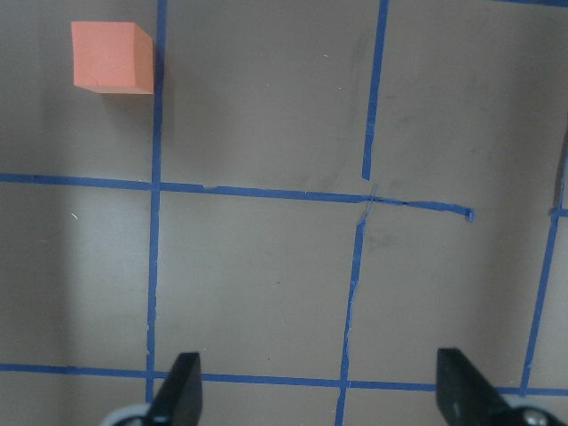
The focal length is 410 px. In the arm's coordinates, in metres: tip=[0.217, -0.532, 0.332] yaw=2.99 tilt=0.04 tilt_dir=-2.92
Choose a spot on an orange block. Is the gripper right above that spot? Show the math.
Orange block: pixel (112, 57)
Going straight down, the gripper lands at: (287, 238)
Error right in the image ~ -0.169 m
Error up in the image ~ 0.195 m
Image right, in the arm's axes = (cos(yaw), sin(yaw)) = (cos(2.99), sin(2.99)) = (-0.989, 0.151)
Image up, in the arm's axes = (-sin(yaw), cos(yaw)) = (-0.151, -0.989)
Move = error right * image right + error up * image up = -0.169 * (-0.989, 0.151) + 0.195 * (-0.151, -0.989) = (0.138, -0.218) m
New position = tip + move = (0.217, -0.532) + (0.138, -0.218) = (0.355, -0.750) m
Length of the move = sqrt(0.138**2 + (-0.218)**2) = 0.258 m
Lined up (within 0.02 m)? 0.258 >= 0.02, so no
